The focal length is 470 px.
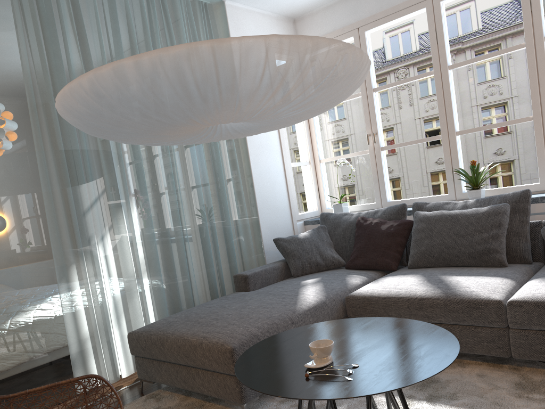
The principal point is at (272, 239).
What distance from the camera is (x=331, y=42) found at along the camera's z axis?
1.75m

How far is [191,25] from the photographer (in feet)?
12.1

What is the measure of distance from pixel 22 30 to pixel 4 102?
462 mm

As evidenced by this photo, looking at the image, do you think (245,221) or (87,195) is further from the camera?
(245,221)

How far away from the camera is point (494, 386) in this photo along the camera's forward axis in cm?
231

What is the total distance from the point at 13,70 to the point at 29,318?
1426 mm

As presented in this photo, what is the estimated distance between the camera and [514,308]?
2.34 m

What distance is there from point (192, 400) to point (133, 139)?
1.50 m

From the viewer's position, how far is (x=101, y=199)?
10.0ft

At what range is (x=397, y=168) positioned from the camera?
205 feet

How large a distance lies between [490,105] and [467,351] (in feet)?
194

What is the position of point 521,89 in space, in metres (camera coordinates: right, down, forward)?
(27.28, -16.51, 51.60)

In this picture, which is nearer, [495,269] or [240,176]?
[495,269]

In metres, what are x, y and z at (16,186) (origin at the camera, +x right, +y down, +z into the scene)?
(-1.45, -0.30, 2.68)

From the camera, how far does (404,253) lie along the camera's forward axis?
11.8 feet

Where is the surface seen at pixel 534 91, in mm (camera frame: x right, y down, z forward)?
(1914, -1086, 3443)

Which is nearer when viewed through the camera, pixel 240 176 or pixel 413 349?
pixel 413 349

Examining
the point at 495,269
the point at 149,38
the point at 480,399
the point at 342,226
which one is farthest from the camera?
the point at 342,226

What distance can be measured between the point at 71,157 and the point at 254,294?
1.48m

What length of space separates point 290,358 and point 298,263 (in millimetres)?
1936

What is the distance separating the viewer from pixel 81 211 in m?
2.95

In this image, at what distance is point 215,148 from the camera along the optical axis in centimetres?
382

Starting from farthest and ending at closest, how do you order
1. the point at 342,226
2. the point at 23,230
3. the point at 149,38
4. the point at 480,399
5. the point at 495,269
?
the point at 342,226, the point at 149,38, the point at 495,269, the point at 23,230, the point at 480,399
